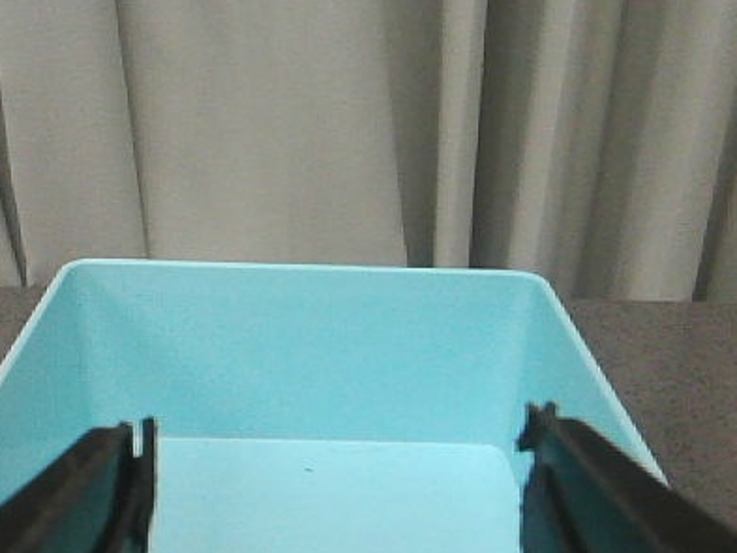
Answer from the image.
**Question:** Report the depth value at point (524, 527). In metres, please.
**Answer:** It's 0.121 metres away.

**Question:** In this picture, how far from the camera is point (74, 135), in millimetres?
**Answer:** That's 600 millimetres.

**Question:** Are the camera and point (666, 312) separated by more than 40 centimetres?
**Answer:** yes

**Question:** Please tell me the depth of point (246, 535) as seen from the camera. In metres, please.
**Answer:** It's roughly 0.425 metres from the lens.

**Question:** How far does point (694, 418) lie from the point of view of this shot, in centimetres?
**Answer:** I'd say 55.3 centimetres.

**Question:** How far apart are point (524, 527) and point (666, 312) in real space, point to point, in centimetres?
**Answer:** Around 60.2 centimetres, point to point.

